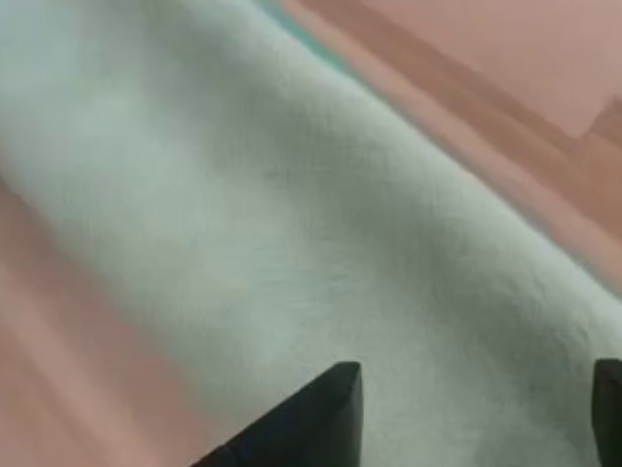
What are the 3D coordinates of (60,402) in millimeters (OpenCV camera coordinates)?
(-75, 52, 206)

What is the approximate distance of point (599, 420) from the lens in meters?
0.10

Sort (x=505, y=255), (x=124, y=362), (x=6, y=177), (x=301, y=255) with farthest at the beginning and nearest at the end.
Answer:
(x=6, y=177)
(x=124, y=362)
(x=301, y=255)
(x=505, y=255)

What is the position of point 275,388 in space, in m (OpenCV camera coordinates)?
(-0.009, 0.041, 0.173)

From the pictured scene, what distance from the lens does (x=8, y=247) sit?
22.8 centimetres

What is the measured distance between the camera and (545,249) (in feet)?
0.47

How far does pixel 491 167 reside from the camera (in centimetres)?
15.7

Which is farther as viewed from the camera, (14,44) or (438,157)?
(14,44)

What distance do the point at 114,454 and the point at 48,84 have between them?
0.403 feet

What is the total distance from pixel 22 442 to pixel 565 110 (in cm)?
18.7

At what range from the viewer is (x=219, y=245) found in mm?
190

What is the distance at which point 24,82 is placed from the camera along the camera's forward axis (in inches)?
9.39

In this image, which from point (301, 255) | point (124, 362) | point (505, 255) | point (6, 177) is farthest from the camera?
point (6, 177)

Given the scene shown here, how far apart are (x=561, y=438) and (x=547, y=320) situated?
0.087 feet

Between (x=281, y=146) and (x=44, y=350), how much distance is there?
0.10 metres

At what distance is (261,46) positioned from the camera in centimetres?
19.4

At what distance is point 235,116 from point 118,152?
4.3 cm

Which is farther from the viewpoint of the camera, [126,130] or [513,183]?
[126,130]

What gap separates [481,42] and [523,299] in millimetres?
68

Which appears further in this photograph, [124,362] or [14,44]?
[14,44]

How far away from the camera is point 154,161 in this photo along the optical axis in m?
0.21

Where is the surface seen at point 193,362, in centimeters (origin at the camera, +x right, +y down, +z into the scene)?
(-3.2, 3.7, 18.7)

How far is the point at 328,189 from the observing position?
0.18 meters
